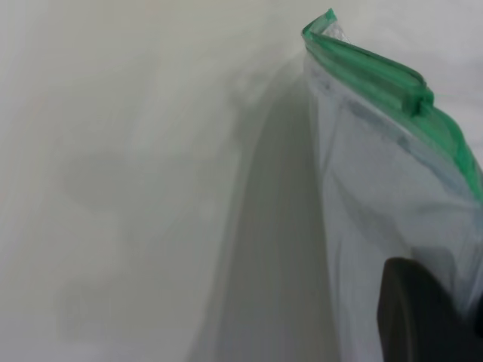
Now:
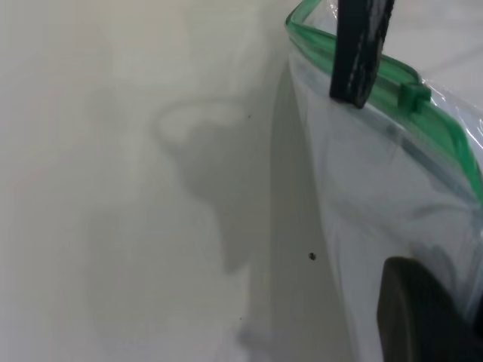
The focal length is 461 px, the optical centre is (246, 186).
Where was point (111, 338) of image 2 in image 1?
[120, 279]
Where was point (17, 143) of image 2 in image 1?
[82, 81]
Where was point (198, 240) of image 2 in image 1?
[228, 217]
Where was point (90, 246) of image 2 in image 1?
[123, 189]
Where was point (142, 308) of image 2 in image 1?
[158, 261]
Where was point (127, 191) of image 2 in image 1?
[172, 153]
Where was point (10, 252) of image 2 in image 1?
[45, 170]
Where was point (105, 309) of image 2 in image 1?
[121, 250]
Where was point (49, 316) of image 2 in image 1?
[64, 239]
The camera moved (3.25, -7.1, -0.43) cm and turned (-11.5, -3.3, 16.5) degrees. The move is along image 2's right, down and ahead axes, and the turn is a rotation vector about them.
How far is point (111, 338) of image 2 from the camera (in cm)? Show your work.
Match in image 1: (120, 279)
Lens distortion: small
Corrected for the turn = (120, 279) rotated by (11.5, 3.3, -16.5) degrees = (168, 213)
Disparity in y = 213 - 338 = -125 px
Pixels from centre = 213 - 186 = 27 px
Depth = (focal length × move down - pixels from centre × move ahead) / disparity = (461 × (-7.1) - 27 × (-0.43)) / (-125) = (-3273.1 - (-11.61)) / (-125) = -3261.49 / (-125) = 26.1 cm
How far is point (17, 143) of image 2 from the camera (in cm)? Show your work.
Match in image 1: (82, 81)
Lens distortion: small
Corrected for the turn = (82, 81) rotated by (11.5, 3.3, -16.5) degrees = (65, 33)
Disparity in y = 33 - 143 = -110 px
Pixels from centre = 33 - 186 = -153 px
Depth = (focal length × move down - pixels from centre × move ahead) / disparity = (461 × (-7.1) - (-153) × (-0.43)) / (-110) = (-3273.1 - 65.79) / (-110) = -3338.89 / (-110) = 30.4 cm
